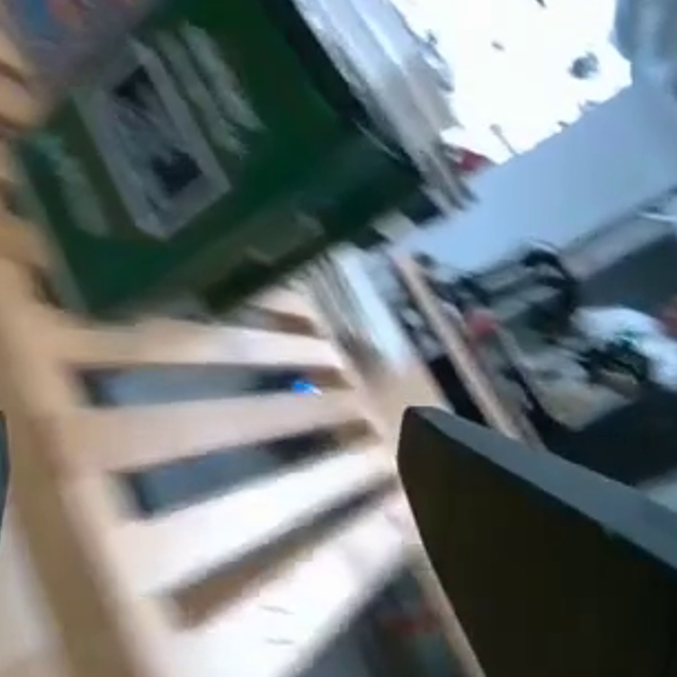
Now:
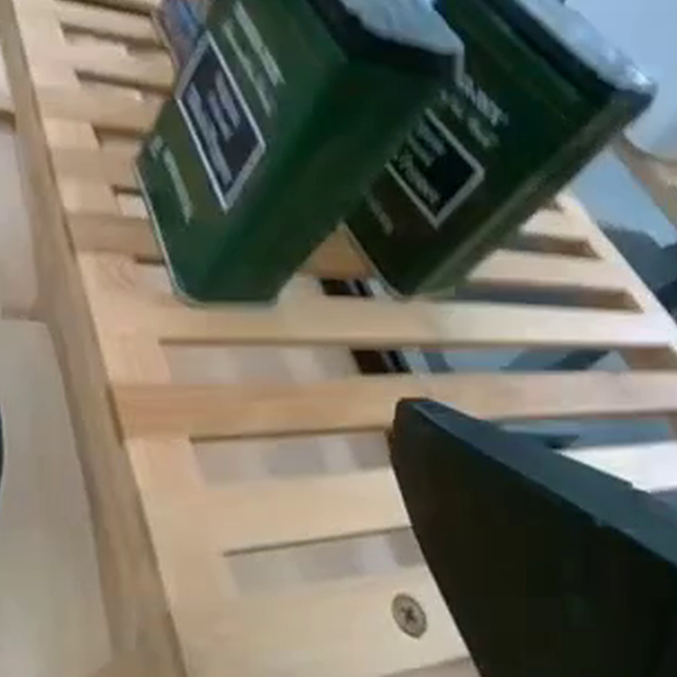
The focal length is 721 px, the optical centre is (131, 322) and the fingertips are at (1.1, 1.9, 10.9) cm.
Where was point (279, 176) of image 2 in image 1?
[235, 218]
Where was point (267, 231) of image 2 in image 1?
[192, 265]
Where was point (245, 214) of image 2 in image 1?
[183, 246]
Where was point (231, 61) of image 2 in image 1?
[183, 86]
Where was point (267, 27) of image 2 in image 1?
[246, 69]
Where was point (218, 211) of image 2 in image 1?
[148, 235]
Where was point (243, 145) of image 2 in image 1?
[181, 173]
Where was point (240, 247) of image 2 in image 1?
[162, 276]
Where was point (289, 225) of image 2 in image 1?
[211, 262]
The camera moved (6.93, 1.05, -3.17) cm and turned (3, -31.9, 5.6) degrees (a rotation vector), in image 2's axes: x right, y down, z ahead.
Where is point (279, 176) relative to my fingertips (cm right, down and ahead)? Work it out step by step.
Match in image 1: (235, 218)
Lens distortion: small
Without the rotation = (235, 218) rotated by (-3, 31.9, -5.6) degrees = (721, 197)
Shift in x = 721 - 279 = 442 px
Pixels from centre = 721 - 131 = 590 px
Depth = (focal length * move right - pixels from centre * move ahead) / shift = (721 * 6.93 - 590 * (-3.17)) / 442 = (4996.53 - (-1870.3)) / 442 = 6866.83 / 442 = 15.5 cm
Right of the camera = (x - centre x) * depth / focal length = (279 - 131) * 15.5 / 721 = 3.2 cm
Down from the camera = (y - centre y) * depth / focal length = (176 - 322) * 15.5 / 721 = -3.1 cm
From the fingertips = (right, down, depth) - fingertips = (3.2, -3.1, 15.5) - (1.1, 1.9, 10.9) = (2.1, -5.0, 4.6) cm
Would closing now pinch that exact spot? no
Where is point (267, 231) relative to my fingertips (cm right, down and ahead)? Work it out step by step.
Match in image 1: (192, 265)
Lens distortion: small
Without the rotation = (192, 265) rotated by (-3, 31.9, -5.6) degrees = (661, 265)
Shift in x = 661 - 267 = 394 px
Pixels from centre = 661 - 131 = 530 px
Depth = (focal length * move right - pixels from centre * move ahead) / shift = (721 * 6.93 - 530 * (-3.17)) / 394 = (4996.53 - (-1680.1)) / 394 = 6676.63 / 394 = 16.9 cm
Right of the camera = (x - centre x) * depth / focal length = (267 - 131) * 16.9 / 721 = 3.2 cm
Down from the camera = (y - centre y) * depth / focal length = (231 - 322) * 16.9 / 721 = -2.1 cm
From the fingertips = (right, down, depth) - fingertips = (3.2, -2.1, 16.9) - (1.1, 1.9, 10.9) = (2.1, -4.0, 6.0) cm
Would closing now pinch that exact spot? no
